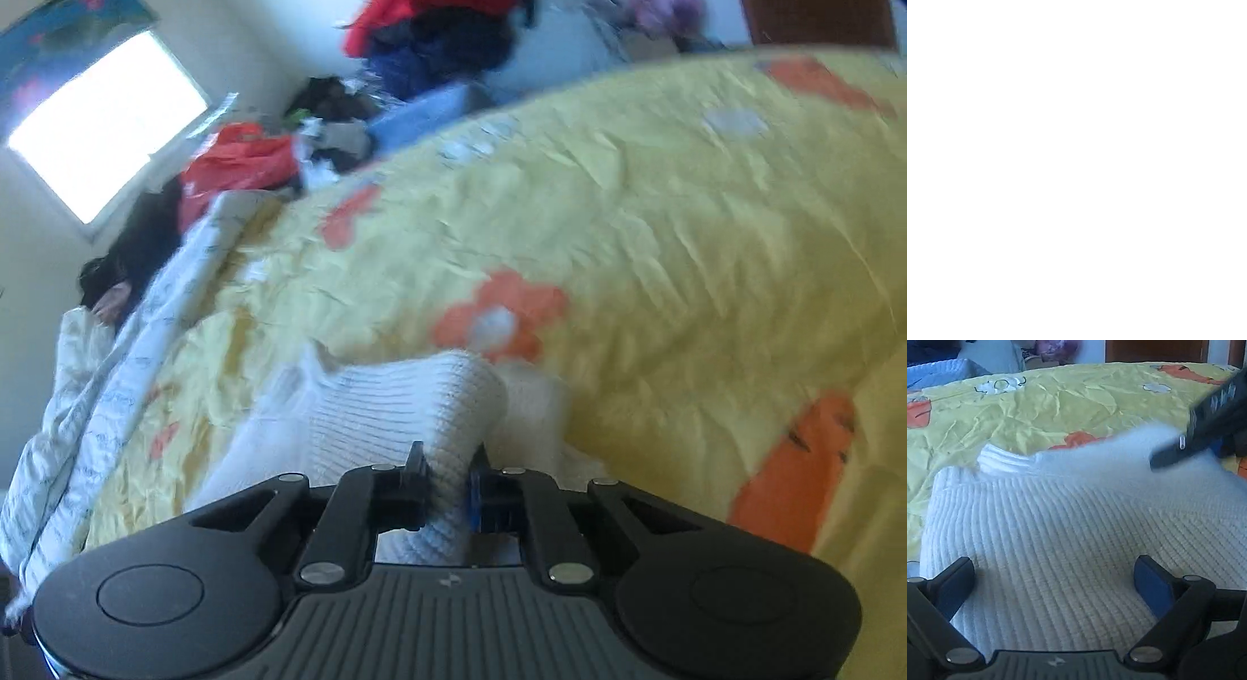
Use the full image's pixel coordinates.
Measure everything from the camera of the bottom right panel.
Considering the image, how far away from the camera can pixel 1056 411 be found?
1.516 feet

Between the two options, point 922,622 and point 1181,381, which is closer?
point 922,622

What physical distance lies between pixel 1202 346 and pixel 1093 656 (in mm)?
2817

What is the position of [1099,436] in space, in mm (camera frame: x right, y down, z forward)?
(30, -96, 403)

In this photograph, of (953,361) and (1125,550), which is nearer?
(1125,550)

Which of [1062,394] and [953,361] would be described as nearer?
[1062,394]

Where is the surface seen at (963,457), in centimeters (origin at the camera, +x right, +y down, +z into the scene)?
(-13.9, -6.4, 36.4)

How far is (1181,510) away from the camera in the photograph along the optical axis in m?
0.188

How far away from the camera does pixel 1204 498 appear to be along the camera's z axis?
197mm

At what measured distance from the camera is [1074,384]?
21.52 inches

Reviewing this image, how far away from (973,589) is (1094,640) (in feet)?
0.192

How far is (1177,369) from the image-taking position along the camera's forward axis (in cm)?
67.2

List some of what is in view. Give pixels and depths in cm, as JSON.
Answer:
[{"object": "white ribbed knit garment", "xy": [1081, 519], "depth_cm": 17.9}]

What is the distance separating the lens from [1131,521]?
0.180 meters

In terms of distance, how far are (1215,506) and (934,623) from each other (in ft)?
0.574

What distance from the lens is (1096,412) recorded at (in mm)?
457

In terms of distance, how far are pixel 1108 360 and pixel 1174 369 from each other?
1774 mm

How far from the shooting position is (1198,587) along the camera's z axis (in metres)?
0.097
